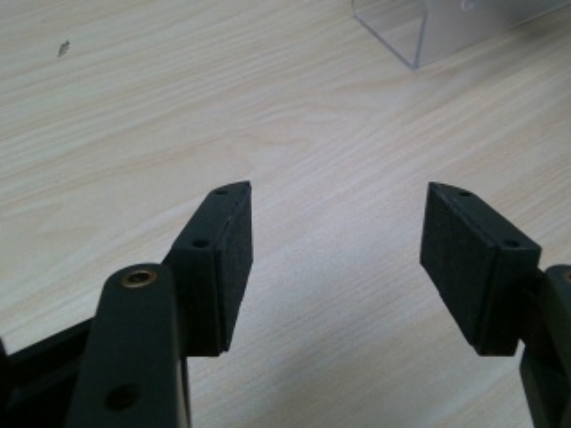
Which of pixel (264,198) and pixel (175,312) is the camera farther from? pixel (264,198)
Which of pixel (334,353) and pixel (488,63) is the camera farther from? pixel (488,63)
Which of pixel (11,205) and pixel (536,377) is the camera farther from? pixel (11,205)
the depth at pixel (318,75) (mm)? Digits only. 217
Find the real distance, not the image one, between pixel (264,198) and pixel (11,205). Measure in mm. Digits only. 119
Please estimate how far pixel (488,63) lies from pixel (175,312). Measure in mm. Digits only. 221
